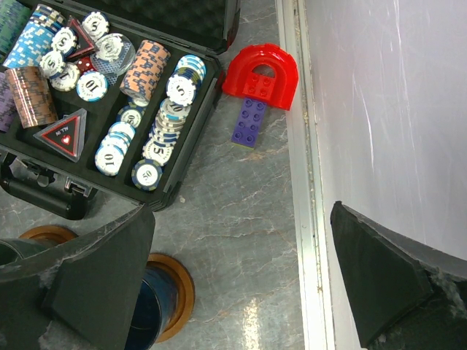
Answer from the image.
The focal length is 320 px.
how far the purple brick at 254,107 from the brown coaster at 159,260
No need to be exact. Answer in a sentence.
That's roughly 0.24 meters.
How much is the width of the purple brick at 254,107? No need to be exact. Tell me briefly.
roughly 0.03 meters
How long is the purple brick at 254,107, as best you can tell? No need to be exact. Tell me briefly.
Best guess, 0.06 meters.
